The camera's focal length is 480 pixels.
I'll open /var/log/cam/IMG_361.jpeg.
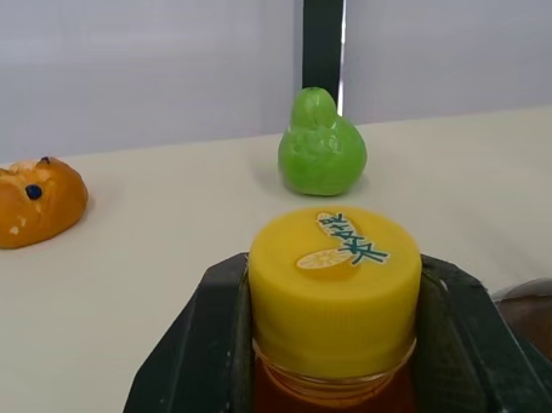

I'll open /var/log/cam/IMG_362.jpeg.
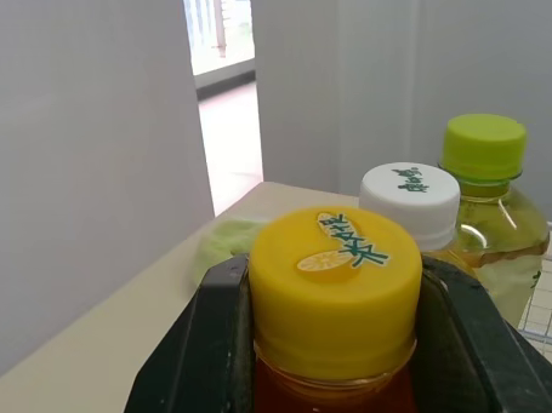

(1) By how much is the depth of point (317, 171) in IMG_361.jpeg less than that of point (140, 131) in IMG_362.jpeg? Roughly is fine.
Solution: 47 centimetres.
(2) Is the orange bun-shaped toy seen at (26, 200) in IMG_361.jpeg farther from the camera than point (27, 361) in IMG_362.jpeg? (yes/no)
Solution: No.
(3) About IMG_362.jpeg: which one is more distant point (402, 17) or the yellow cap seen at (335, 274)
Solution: Point (402, 17).
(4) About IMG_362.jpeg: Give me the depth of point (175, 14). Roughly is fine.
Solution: 90 centimetres.
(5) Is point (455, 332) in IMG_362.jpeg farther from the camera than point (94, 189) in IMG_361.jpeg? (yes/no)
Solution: No.
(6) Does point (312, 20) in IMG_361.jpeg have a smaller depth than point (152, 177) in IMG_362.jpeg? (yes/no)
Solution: Yes.
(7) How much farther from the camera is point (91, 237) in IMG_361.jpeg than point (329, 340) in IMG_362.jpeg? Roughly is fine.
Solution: 28 centimetres.
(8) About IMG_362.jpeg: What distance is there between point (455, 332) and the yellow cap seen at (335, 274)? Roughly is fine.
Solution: 2 centimetres.
